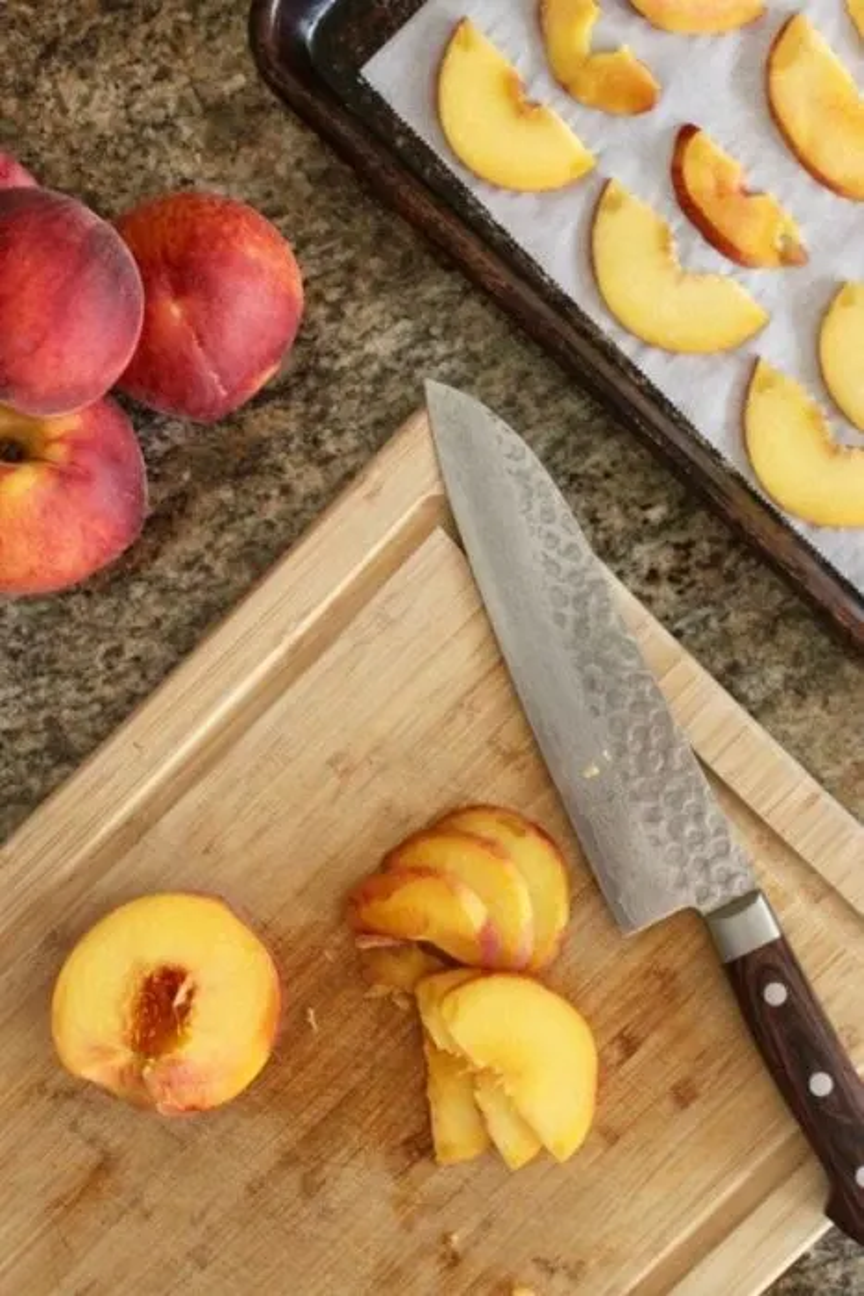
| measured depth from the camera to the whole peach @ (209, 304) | 90.2 centimetres |
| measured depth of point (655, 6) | 95.5 centimetres |
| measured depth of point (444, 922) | 90.3 centimetres |
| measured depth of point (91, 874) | 93.4 centimetres |
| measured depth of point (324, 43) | 96.0 centimetres |
